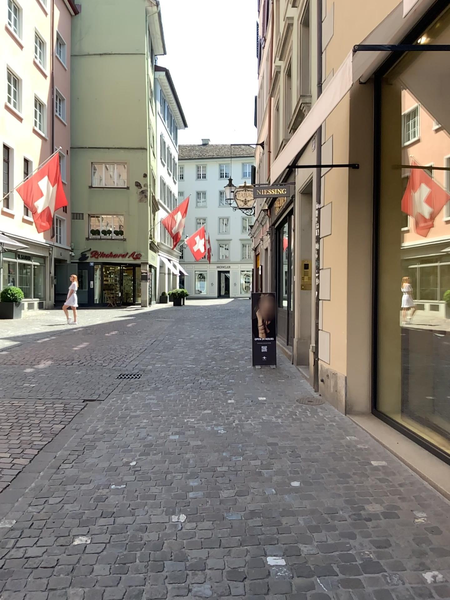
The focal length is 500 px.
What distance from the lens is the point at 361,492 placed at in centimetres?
325

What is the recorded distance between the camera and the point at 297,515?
9.61ft

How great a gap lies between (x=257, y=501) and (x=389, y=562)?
2.98ft

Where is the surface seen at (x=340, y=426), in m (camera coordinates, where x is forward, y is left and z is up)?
(4.59, -1.04, -1.18)

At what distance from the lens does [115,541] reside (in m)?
2.69

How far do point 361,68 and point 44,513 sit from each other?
122 inches

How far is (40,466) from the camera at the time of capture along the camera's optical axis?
12.4ft

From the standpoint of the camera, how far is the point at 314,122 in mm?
3264

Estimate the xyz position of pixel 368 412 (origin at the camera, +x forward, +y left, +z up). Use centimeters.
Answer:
(480, -136, -110)

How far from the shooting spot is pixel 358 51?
8.57 feet

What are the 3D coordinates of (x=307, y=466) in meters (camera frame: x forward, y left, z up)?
(3.69, -0.60, -1.24)

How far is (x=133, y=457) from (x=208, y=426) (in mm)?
926

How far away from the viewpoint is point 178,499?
318 cm

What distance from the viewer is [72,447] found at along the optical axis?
4.17 m

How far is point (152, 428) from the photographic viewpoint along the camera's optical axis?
15.2 feet

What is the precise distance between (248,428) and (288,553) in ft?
6.80
